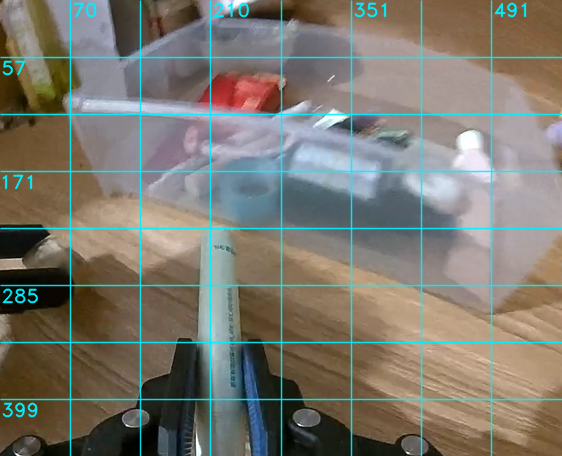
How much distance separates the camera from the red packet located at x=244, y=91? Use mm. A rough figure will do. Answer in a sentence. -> The red packet located at x=244, y=91 appears at a camera distance of 260 millimeters.
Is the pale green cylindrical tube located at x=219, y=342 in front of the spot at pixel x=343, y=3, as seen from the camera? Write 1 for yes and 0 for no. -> 1
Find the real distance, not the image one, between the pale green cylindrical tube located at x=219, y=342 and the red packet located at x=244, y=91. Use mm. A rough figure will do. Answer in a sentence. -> The red packet located at x=244, y=91 lies at a distance from the pale green cylindrical tube located at x=219, y=342 of about 207 millimeters.
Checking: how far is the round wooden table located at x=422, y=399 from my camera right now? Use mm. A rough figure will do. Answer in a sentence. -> The camera sees the round wooden table located at x=422, y=399 at a depth of 133 millimeters.
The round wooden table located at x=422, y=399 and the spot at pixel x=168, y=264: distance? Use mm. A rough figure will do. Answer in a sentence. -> The estimated distance from the spot at pixel x=168, y=264 to the round wooden table located at x=422, y=399 is 145 millimeters.
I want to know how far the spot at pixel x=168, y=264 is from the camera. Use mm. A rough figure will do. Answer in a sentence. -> Seen from the camera, the spot at pixel x=168, y=264 lies at a depth of 181 millimeters.
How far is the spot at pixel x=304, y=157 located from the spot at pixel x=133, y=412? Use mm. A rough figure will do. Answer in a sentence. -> The estimated distance from the spot at pixel x=133, y=412 to the spot at pixel x=304, y=157 is 112 millimeters.
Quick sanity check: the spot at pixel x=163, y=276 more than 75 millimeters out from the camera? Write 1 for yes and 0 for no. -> 1
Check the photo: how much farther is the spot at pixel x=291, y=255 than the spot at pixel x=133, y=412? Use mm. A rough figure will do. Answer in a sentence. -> The additional distance from the camera to the spot at pixel x=291, y=255, beyond the spot at pixel x=133, y=412, is 115 millimeters.
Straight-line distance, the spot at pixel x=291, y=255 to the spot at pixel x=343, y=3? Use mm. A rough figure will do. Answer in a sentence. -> The Euclidean distance from the spot at pixel x=291, y=255 to the spot at pixel x=343, y=3 measures 283 millimeters.
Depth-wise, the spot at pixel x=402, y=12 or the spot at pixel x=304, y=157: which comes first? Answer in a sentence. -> From the camera's viewpoint, the closer of the spot at pixel x=402, y=12 and the spot at pixel x=304, y=157 is the spot at pixel x=304, y=157.
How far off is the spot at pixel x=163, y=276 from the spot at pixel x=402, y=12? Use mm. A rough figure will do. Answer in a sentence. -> Going straight from the spot at pixel x=402, y=12 to the spot at pixel x=163, y=276 covers 328 millimeters.
